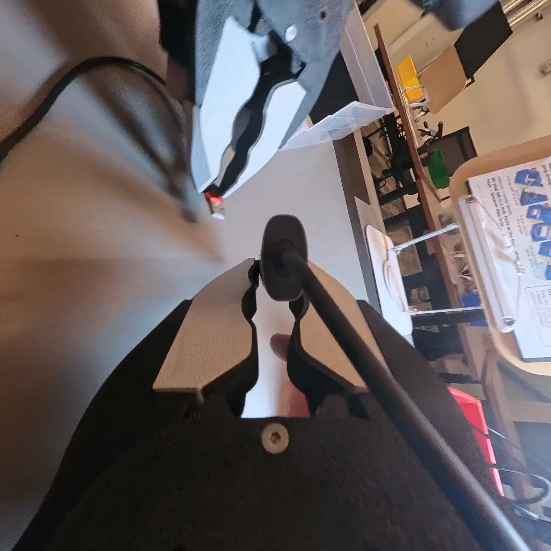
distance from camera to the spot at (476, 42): 136 cm
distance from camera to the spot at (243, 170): 17 cm
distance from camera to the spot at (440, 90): 158 cm
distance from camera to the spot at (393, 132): 162 cm
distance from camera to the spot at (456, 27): 9 cm
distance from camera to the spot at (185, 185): 18 cm
